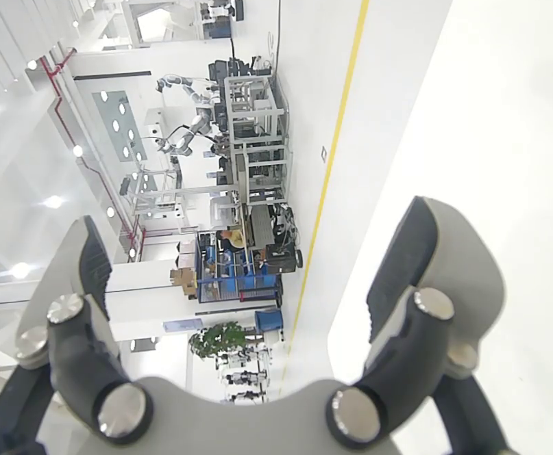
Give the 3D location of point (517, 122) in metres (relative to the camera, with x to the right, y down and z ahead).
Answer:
(0.187, -0.085, 0.257)

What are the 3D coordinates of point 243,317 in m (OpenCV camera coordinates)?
(-0.684, 1.700, 6.092)

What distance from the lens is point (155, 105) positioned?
6.22 meters

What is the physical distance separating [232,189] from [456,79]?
4.44 meters

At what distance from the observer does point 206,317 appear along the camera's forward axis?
5.86 meters

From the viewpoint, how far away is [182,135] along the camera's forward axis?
395.2cm

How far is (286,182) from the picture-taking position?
462.3 centimetres

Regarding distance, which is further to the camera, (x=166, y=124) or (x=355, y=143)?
(x=166, y=124)

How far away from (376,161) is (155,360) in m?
7.35

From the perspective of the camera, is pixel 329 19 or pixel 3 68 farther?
pixel 3 68

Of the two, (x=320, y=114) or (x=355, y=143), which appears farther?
(x=320, y=114)

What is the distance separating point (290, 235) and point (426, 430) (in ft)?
13.22

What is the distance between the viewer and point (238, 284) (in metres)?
5.65

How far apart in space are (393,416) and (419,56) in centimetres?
165.1

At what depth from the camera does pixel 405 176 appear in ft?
1.35

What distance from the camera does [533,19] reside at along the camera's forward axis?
9.00 inches

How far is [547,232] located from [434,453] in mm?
337

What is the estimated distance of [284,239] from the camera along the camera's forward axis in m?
4.54

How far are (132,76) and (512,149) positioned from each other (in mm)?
7248

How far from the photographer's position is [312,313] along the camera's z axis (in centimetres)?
388.3

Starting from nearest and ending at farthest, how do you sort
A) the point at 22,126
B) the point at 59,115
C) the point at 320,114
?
the point at 320,114 < the point at 22,126 < the point at 59,115

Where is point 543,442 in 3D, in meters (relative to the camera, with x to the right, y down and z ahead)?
(0.205, 0.165, 0.284)

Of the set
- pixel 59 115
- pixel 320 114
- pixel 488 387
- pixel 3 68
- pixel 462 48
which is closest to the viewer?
pixel 462 48
